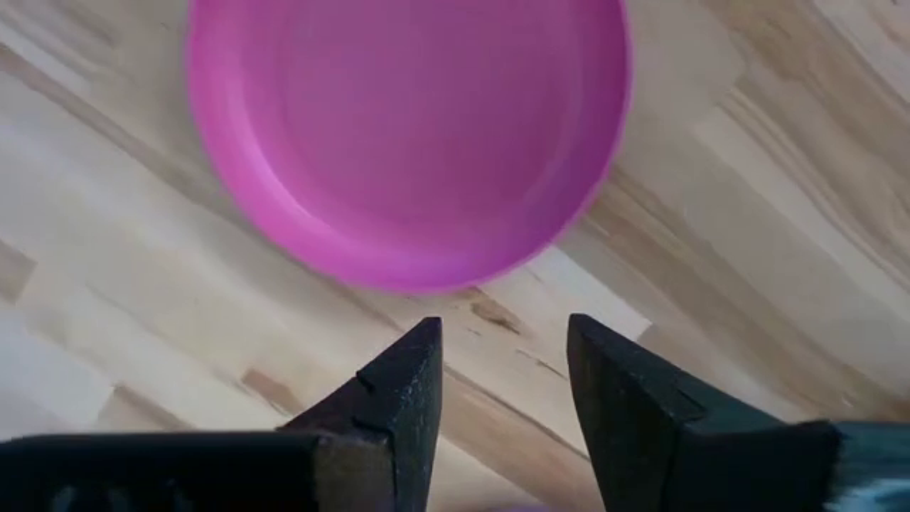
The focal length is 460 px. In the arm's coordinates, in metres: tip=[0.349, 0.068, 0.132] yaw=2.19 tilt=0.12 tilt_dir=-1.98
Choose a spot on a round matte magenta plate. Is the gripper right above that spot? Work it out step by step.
Round matte magenta plate: pixel (408, 120)
Going straight down, the gripper lands at: (501, 227)
Gap right in the picture ≈ -0.048 m
Gap up in the picture ≈ 0.054 m
Picture right, in the arm's axes = (cos(yaw), sin(yaw)) = (cos(2.19), sin(2.19)) = (-0.580, 0.814)
Picture up, in the arm's axes = (-sin(yaw), cos(yaw)) = (-0.814, -0.580)
Move = gap right × picture right + gap up × picture up = -0.048 × (-0.580, 0.814) + 0.054 × (-0.814, -0.580) = (-0.016, -0.070) m
Goal = tip + move = (0.349, 0.068) + (-0.016, -0.070) = (0.333, -0.002) m
Distance to move = √((-0.016)² + (-0.070)²) = 0.072 m
Lined up (within 0.02 m)? 0.072 ≥ 0.02, so no
